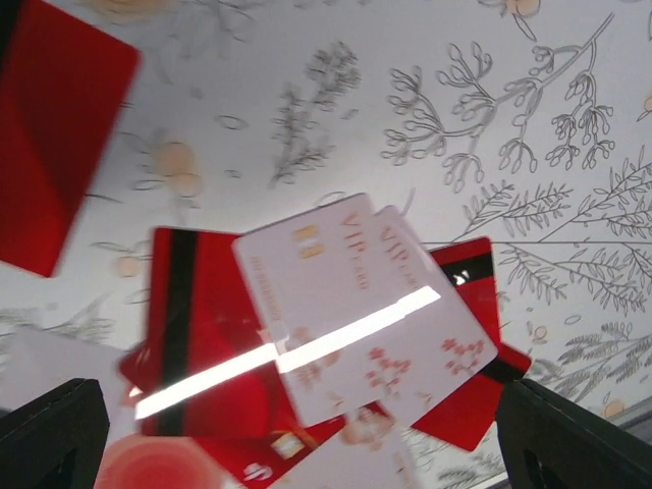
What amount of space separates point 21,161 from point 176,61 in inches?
2.42

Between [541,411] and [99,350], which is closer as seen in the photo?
[541,411]

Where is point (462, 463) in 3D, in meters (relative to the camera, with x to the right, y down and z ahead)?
(0.065, 0.105, 0.216)

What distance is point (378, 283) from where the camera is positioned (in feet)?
0.59

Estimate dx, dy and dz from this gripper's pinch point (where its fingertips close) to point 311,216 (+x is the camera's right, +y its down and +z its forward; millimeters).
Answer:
(-1, -45, 71)

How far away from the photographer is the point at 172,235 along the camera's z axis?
157 millimetres

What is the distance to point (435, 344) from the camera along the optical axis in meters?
0.19

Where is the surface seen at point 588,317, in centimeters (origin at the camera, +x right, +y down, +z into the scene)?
(12.0, 3.3, 21.0)

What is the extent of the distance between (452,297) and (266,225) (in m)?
0.09

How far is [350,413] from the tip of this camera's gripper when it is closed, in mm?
105

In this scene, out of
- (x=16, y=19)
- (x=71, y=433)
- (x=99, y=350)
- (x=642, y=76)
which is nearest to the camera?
(x=71, y=433)

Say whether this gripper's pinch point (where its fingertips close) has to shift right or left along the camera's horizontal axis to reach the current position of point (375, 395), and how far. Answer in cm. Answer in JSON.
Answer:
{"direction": "right", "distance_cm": 2.6}

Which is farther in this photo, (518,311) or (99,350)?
(518,311)

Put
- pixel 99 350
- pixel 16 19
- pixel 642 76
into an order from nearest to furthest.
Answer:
pixel 16 19, pixel 99 350, pixel 642 76

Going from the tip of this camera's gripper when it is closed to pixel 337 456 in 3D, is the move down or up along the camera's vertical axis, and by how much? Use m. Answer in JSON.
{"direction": "down", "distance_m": 0.061}

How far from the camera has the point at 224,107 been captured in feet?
0.49

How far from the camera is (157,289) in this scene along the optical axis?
160 mm

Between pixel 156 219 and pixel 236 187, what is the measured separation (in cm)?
3.1

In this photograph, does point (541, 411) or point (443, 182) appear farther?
point (443, 182)

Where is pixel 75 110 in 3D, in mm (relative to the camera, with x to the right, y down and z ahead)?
(-82, -44, 139)

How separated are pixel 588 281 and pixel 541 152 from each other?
6.6 centimetres

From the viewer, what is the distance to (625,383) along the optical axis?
0.23 meters

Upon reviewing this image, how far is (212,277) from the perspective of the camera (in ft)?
0.54

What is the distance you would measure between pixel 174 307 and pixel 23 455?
0.326 ft

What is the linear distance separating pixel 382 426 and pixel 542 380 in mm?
80

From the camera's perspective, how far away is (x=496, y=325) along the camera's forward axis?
19.8cm

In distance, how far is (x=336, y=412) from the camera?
189 millimetres
